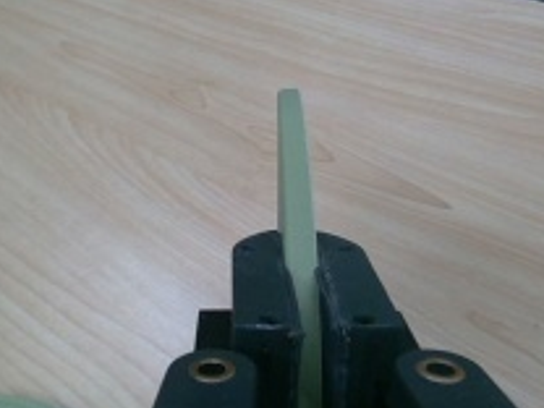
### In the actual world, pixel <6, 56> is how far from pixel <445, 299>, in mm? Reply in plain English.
The segment joining pixel <6, 56> and pixel <445, 299> has a length of 379 mm.

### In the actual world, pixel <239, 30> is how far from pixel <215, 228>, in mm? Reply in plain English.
The segment joining pixel <239, 30> and pixel <215, 228> has a length of 179 mm.

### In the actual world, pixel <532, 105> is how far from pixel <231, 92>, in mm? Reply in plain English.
The segment joining pixel <532, 105> and pixel <231, 92> has a length of 185 mm.

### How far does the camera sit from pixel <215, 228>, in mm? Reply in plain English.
Pixel <215, 228> lies at roughly 317 mm from the camera.

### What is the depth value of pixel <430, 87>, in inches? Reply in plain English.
The camera is separated from pixel <430, 87> by 14.3 in.

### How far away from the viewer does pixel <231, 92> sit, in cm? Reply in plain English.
Pixel <231, 92> sits 38.5 cm from the camera.

